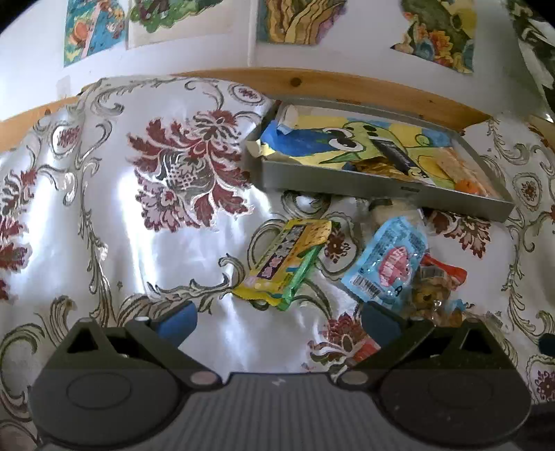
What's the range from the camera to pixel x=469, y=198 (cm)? 24.9
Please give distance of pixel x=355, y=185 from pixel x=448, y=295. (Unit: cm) 15.1
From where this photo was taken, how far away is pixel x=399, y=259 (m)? 0.216
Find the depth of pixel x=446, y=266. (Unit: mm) 226
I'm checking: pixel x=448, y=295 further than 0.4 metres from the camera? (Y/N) N
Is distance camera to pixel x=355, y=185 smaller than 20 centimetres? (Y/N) N
